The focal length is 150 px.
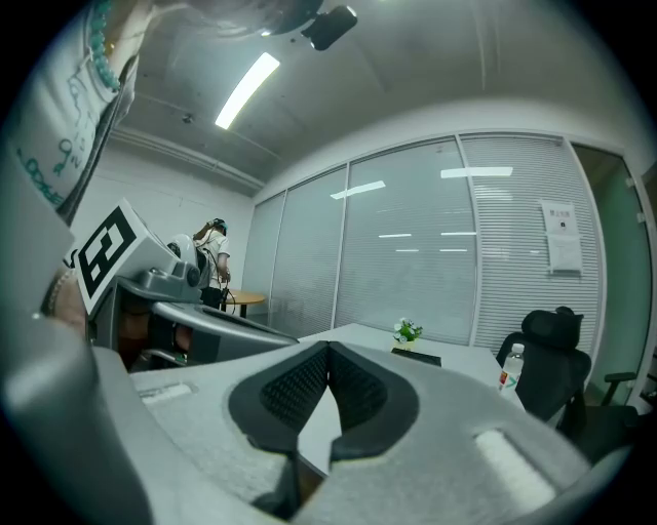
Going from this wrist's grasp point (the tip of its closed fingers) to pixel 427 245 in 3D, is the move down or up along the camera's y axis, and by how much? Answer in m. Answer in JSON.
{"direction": "up", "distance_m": 0.190}

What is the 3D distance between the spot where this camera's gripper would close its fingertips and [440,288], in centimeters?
112.7

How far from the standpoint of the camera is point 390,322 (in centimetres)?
110.5

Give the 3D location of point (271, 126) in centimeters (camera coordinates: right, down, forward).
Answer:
(-107.4, -254.7, 220.1)

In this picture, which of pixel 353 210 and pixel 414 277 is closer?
pixel 414 277

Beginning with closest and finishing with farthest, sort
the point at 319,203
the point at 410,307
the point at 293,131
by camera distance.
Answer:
1. the point at 410,307
2. the point at 319,203
3. the point at 293,131

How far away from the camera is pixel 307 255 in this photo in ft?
5.807

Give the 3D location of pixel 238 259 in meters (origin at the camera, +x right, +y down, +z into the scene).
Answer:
(-1.788, -0.088, 2.791)

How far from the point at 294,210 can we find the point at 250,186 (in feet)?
5.076

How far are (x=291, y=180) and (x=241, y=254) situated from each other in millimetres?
1707

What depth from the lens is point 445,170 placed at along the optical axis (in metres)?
0.962

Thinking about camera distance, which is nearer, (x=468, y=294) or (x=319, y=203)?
(x=468, y=294)

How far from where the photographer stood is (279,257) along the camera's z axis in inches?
82.82

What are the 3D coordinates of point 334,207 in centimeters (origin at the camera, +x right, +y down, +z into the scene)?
(4.7, -61.7, 162.3)

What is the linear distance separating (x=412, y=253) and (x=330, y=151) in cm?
173.8

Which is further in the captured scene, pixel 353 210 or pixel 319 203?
pixel 319 203

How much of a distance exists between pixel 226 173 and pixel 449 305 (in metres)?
3.606

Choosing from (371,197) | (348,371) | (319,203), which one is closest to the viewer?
(348,371)

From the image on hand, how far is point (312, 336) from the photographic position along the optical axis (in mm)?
850

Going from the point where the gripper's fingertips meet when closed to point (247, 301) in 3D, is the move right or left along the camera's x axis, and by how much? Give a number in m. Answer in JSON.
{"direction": "left", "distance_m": 0.869}

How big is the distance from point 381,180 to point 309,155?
4.703 feet

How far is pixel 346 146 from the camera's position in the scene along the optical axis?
5.420 feet

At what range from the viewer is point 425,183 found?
1061 mm

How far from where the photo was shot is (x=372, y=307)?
1.220 m

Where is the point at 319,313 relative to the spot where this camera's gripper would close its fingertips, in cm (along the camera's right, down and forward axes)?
(-9.5, 44.8, 143.6)

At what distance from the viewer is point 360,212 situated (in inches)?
55.63

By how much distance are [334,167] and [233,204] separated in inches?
88.79
